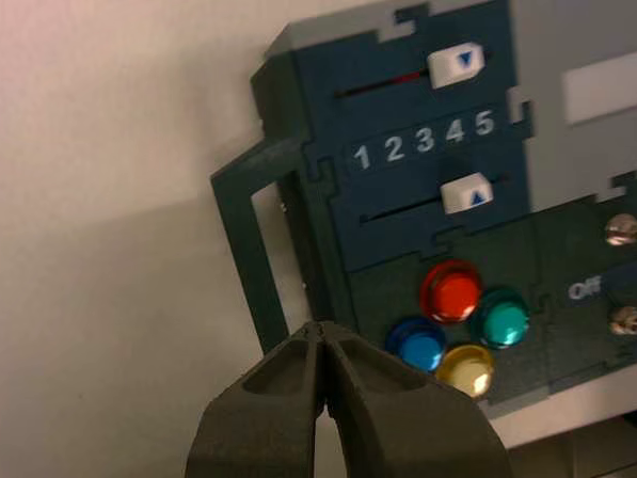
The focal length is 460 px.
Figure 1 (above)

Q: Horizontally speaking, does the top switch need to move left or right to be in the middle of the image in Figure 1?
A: left
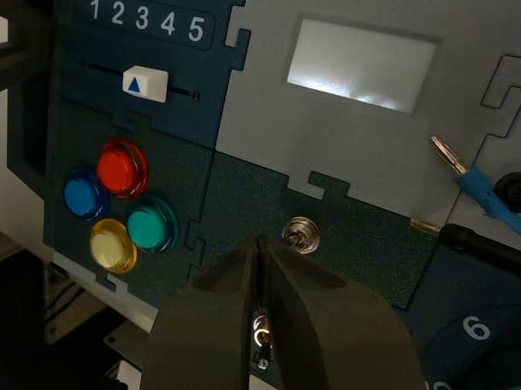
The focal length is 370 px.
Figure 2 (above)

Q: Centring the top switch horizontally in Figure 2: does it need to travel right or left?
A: right
